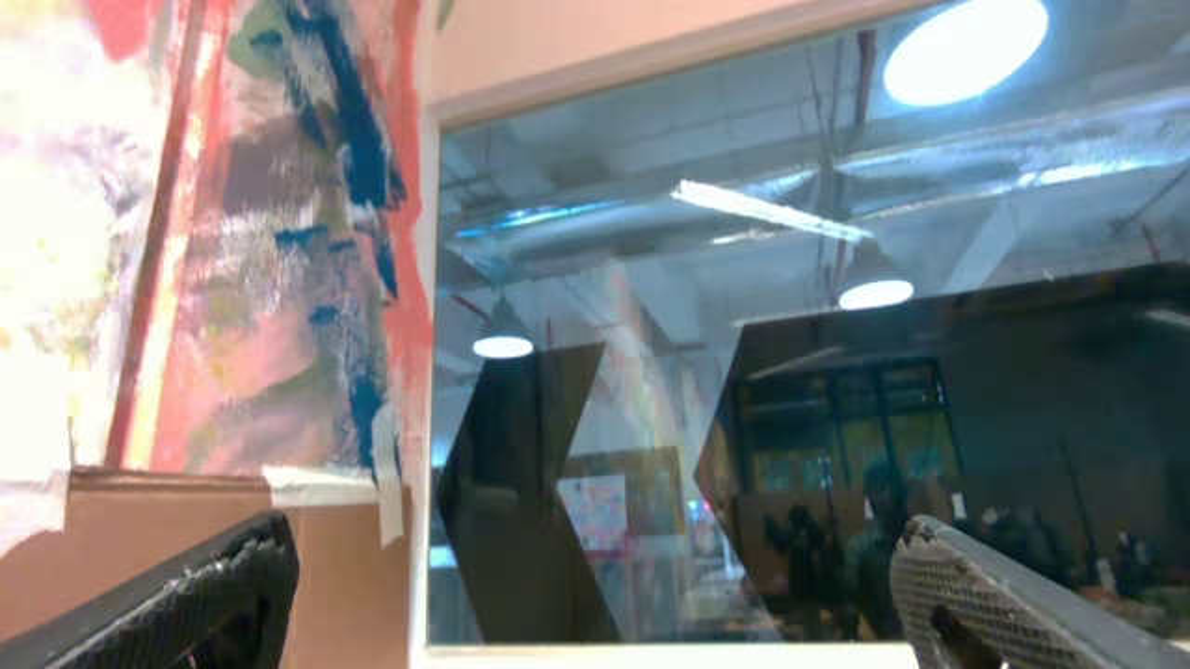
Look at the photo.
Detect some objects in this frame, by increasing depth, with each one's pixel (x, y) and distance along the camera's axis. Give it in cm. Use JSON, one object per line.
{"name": "colorful abstract painting", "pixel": [86, 88], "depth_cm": 51.7}
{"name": "white masking tape", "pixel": [290, 485], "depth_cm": 66.5}
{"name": "colorful abstract painting", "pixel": [289, 322], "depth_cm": 69.3}
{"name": "white pendant lamp", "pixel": [965, 49], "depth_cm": 78.8}
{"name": "white pendant lamp", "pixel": [872, 279], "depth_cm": 80.0}
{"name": "white masking tape", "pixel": [383, 424], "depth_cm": 83.2}
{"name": "colorful abstract painting", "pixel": [595, 506], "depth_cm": 84.3}
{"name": "glass window", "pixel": [709, 337], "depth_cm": 84.7}
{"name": "fluorescent tube light", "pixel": [698, 194], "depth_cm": 89.3}
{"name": "white pendant lamp", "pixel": [504, 335], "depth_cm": 94.1}

